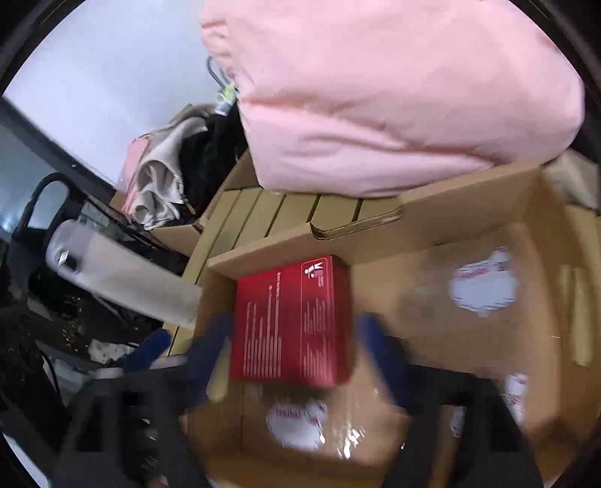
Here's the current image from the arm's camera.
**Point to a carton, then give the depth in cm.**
column 470, row 210, 12.8 cm

